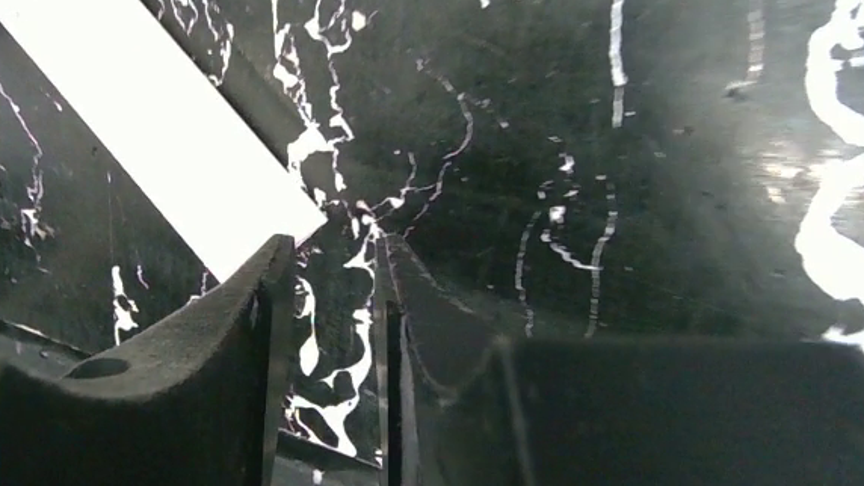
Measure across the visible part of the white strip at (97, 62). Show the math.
Physical span: about 3.5 cm
Edge pixels: (61, 93), (151, 17)
Apparent span = sqrt((151 - 61)^2 + (93 - 17)^2) = 118 px
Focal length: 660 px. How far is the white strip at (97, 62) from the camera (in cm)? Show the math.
Depth = focal length * physical span / apparent span = 660 * 3.5 / 118 = 19.6 cm
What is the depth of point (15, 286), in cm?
26.7
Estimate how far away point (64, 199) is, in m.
0.24
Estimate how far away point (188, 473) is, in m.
0.06
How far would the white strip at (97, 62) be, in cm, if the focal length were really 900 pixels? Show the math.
Depth = focal length * physical span / apparent span = 900 * 3.5 / 118 = 26.7 cm
